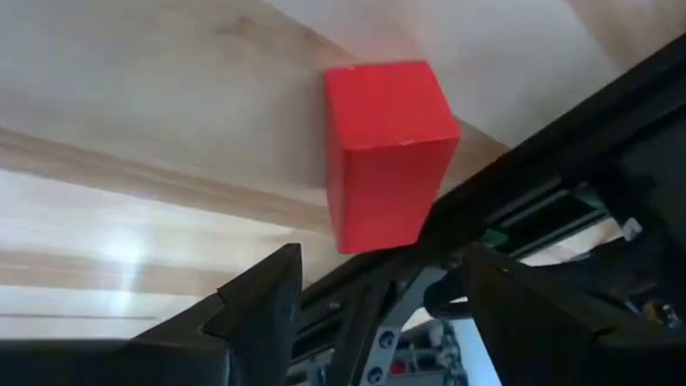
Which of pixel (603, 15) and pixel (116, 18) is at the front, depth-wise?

pixel (116, 18)

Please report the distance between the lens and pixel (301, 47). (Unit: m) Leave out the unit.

0.100

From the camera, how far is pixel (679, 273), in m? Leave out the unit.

0.107

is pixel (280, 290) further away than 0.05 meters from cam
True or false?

true

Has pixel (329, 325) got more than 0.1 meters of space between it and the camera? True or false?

true

